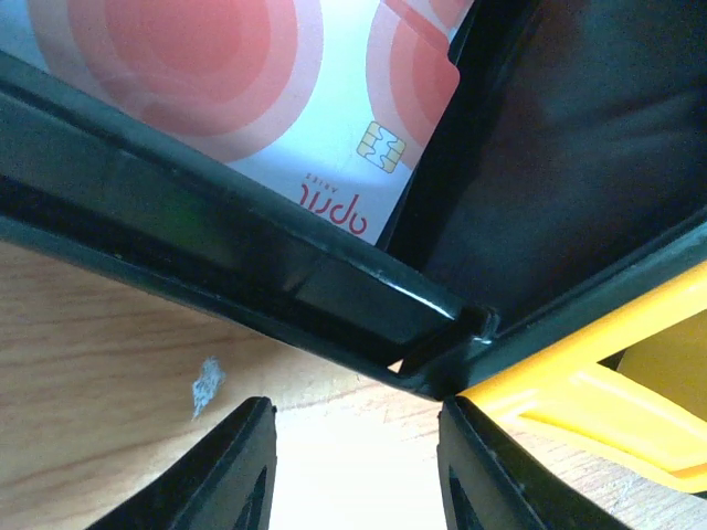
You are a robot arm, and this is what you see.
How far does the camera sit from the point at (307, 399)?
11.4 centimetres

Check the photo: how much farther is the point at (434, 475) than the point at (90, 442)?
4.4 centimetres

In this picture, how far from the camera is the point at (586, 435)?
11.8 centimetres

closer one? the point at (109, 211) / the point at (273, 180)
the point at (109, 211)

